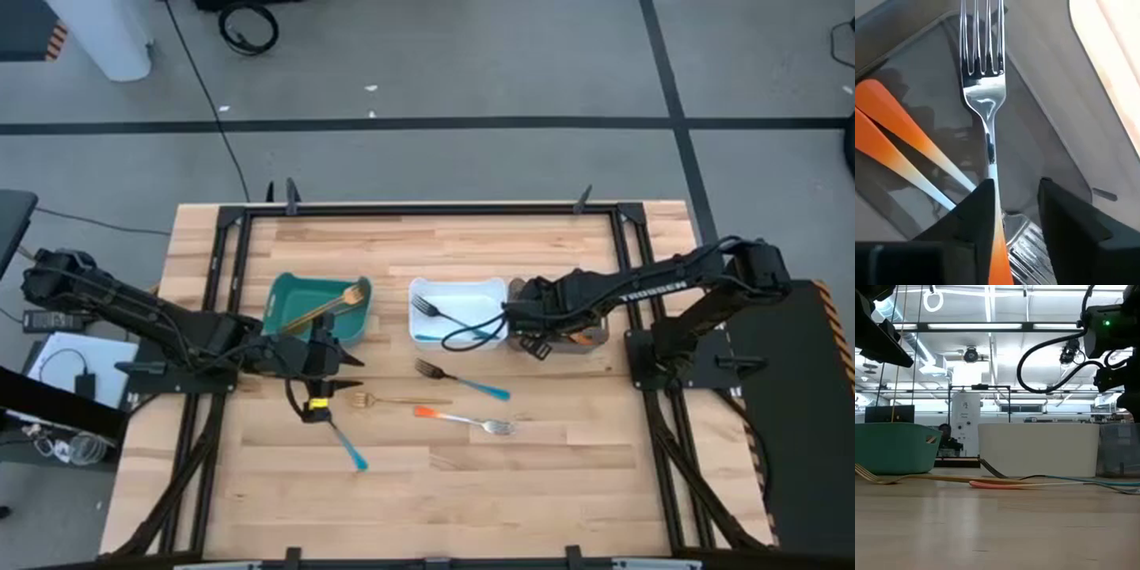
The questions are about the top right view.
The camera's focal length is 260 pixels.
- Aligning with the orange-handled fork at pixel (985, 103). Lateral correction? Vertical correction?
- left 0.016m and up 0.023m
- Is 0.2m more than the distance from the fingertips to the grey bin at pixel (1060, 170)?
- yes
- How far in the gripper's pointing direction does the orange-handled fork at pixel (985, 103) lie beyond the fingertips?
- ~0.059m
